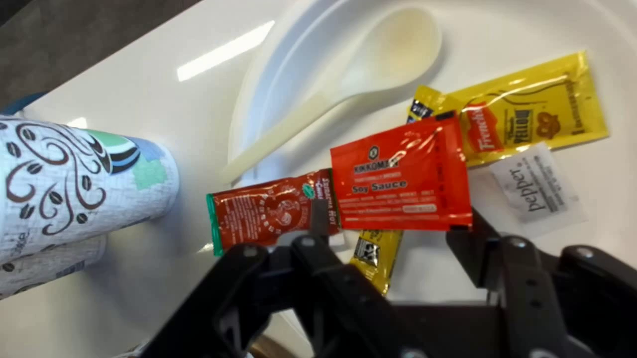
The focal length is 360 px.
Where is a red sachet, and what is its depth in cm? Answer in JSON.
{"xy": [400, 173], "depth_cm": 16.8}
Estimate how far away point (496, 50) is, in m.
0.169
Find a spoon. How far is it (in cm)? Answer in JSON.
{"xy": [388, 54], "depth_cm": 18.7}
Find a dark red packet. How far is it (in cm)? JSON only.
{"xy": [264, 211], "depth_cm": 20.9}
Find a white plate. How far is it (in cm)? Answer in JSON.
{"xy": [502, 34], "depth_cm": 16.7}
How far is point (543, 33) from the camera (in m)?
0.159
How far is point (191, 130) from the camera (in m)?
0.259
